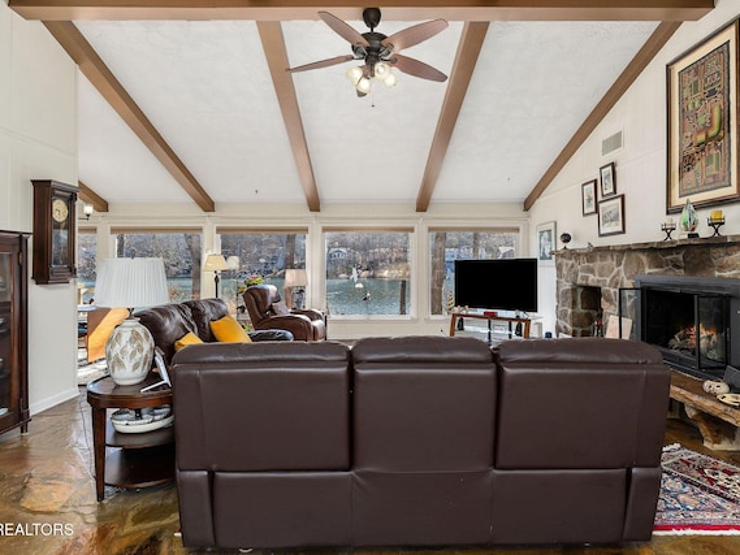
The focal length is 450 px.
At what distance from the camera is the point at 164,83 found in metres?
4.67

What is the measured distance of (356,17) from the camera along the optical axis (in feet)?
11.7

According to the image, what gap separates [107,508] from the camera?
2.29m

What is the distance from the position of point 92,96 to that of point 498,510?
5362mm

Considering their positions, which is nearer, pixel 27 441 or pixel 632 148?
pixel 27 441

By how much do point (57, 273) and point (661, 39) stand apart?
18.6 feet

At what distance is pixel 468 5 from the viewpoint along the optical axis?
3.38m

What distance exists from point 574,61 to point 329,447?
4352 millimetres

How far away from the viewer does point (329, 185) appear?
685 cm

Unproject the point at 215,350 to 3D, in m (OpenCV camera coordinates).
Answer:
(-0.64, 0.30, 1.84)

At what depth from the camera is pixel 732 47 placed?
3.18m

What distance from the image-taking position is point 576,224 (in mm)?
5735

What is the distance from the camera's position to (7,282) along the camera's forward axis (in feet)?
10.1

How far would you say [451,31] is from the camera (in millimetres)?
4056

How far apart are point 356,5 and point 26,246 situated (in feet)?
9.75

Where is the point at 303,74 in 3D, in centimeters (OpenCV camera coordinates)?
(-68, -207, 457)

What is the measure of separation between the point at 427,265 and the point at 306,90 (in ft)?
12.0

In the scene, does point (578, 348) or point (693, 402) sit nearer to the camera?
point (578, 348)

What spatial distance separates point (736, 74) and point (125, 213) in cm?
790

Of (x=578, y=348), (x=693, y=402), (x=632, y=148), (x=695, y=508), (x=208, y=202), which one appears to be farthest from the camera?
(x=208, y=202)

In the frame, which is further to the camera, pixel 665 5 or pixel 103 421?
pixel 665 5

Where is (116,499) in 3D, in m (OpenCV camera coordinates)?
(-1.34, 1.18, 2.38)

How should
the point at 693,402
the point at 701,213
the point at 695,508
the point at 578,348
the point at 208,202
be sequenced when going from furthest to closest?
the point at 208,202 > the point at 701,213 > the point at 693,402 > the point at 695,508 > the point at 578,348
